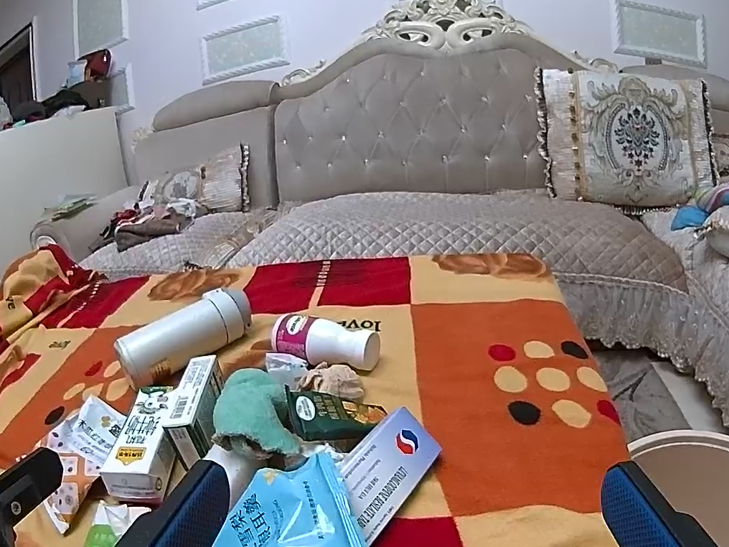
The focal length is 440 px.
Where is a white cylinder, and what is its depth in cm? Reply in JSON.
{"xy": [318, 340], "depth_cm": 43.0}
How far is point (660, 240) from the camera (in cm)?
116.1
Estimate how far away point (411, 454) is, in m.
0.305
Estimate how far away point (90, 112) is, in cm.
162.3
